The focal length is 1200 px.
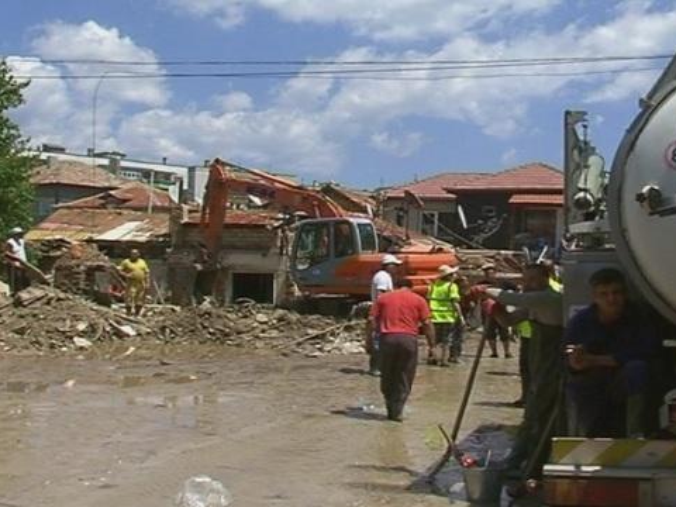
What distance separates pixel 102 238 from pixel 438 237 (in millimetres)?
16344

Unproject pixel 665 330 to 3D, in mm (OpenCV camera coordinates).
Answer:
(1834, 430, 6788)

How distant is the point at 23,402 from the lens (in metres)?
15.1

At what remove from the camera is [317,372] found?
19.6m

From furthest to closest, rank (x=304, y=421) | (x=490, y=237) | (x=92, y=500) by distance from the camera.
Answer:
1. (x=490, y=237)
2. (x=304, y=421)
3. (x=92, y=500)

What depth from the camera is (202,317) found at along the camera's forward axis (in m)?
25.4

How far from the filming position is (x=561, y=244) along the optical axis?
8.63 meters

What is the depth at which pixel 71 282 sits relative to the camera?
29.4 m

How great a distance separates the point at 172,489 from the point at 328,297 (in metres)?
19.2

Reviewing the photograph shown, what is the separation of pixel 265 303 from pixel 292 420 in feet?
65.2

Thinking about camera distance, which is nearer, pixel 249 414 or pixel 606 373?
pixel 606 373

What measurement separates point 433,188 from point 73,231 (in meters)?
24.9

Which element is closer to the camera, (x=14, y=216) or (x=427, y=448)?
(x=427, y=448)

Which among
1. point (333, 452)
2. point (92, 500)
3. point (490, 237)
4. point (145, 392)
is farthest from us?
point (490, 237)

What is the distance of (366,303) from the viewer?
27.1 meters

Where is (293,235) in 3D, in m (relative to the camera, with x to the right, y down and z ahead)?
(-1.16, -0.46, 31.39)

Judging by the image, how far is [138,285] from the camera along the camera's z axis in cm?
2641

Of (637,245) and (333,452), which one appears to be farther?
(333,452)

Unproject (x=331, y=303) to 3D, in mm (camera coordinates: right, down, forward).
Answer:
(-150, 1183, 28474)

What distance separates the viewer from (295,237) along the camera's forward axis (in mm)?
29264

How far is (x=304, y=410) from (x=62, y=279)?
1626 centimetres

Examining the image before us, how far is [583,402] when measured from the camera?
699 cm

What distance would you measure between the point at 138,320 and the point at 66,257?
650 cm
